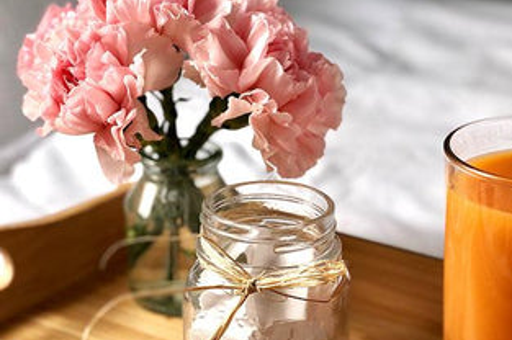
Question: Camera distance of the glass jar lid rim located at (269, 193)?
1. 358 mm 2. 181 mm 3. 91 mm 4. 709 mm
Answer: 4. 709 mm

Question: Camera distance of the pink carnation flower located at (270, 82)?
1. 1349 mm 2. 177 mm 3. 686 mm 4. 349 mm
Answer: 3. 686 mm

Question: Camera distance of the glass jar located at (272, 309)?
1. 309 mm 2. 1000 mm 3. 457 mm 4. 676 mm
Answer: 4. 676 mm

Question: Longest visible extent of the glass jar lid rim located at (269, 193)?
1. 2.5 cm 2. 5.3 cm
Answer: 2. 5.3 cm

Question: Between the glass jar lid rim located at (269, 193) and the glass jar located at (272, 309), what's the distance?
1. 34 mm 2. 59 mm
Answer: 2. 59 mm

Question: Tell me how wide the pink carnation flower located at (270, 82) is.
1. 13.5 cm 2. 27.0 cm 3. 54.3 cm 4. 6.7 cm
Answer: 4. 6.7 cm

